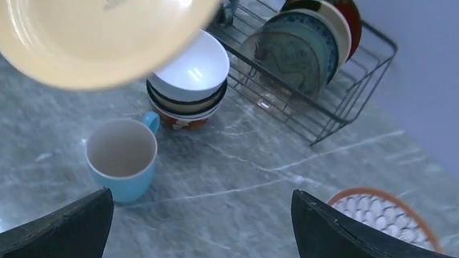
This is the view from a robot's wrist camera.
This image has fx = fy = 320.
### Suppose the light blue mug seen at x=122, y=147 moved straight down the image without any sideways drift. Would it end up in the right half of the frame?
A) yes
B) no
B) no

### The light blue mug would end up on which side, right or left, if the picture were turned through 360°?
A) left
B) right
A) left

